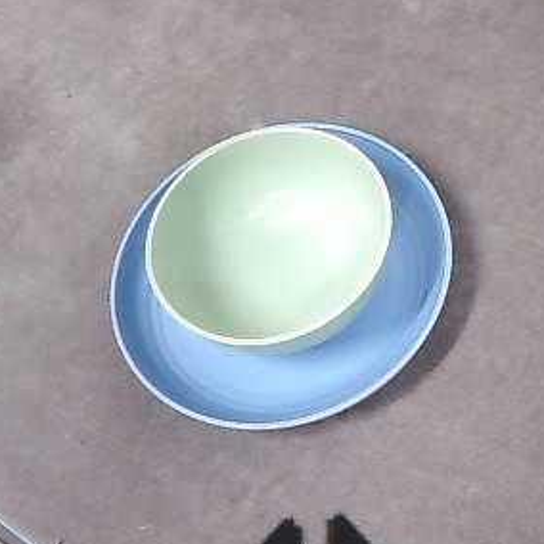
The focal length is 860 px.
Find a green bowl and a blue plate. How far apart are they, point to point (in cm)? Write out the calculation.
Green bowl: at (267, 238), depth ≈ 51.4 cm
Blue plate: at (225, 385), depth ≈ 48.4 cm
Offset in the image plane ≈ 8.9 cm
Depth offset = 51.4 - 48.4 = 3.0 cm
Distance = sqrt(offset in the image plane^2 + depth offset^2) = sqrt(8.9^2 + 3.0^2) = 9.4 cm
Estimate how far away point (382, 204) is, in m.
0.459
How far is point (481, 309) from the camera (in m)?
0.475
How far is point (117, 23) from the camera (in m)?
0.637
